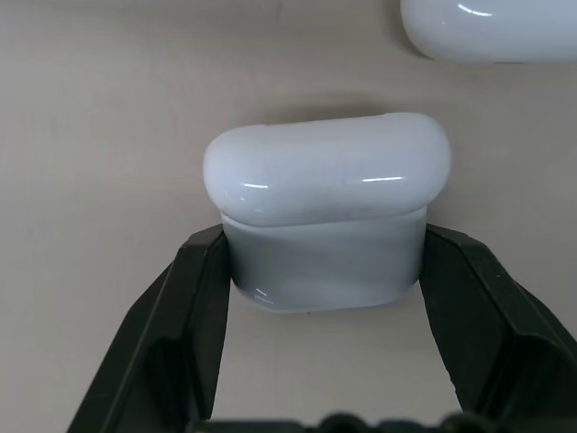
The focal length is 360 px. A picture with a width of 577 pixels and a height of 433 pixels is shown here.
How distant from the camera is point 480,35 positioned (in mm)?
67

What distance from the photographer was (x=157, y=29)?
8.6cm

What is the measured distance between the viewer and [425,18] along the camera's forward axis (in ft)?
0.224

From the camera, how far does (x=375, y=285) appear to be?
90mm

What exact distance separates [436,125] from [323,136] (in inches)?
1.01

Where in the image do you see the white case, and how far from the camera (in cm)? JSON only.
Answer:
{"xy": [327, 220], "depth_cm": 7.9}

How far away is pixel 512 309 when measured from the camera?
0.063 m

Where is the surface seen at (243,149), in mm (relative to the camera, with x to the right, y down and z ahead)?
(-9, -14, 76)

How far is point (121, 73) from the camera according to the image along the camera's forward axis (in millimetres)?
90

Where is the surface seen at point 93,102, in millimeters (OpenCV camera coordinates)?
(-51, -30, 93)

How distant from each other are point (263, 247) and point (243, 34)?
51 mm

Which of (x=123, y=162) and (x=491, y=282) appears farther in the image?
(x=123, y=162)

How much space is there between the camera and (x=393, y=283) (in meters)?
0.089

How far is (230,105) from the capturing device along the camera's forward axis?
0.301ft

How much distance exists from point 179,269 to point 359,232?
4.0 cm

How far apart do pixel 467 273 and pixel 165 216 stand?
0.078 meters

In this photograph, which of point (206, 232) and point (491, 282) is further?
point (206, 232)
